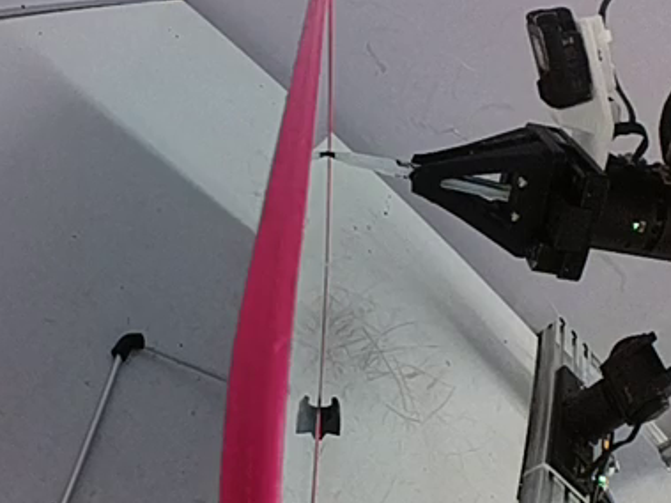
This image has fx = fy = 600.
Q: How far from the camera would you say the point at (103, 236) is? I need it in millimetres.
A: About 432 millimetres.
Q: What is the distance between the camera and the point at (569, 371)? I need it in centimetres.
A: The depth is 77.0 centimetres.
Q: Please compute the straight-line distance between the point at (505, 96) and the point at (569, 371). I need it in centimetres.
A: My estimate is 37.3 centimetres.
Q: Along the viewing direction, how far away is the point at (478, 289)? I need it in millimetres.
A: About 788 millimetres from the camera.
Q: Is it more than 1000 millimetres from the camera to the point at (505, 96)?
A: No.
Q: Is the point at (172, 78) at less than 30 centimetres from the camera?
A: No.
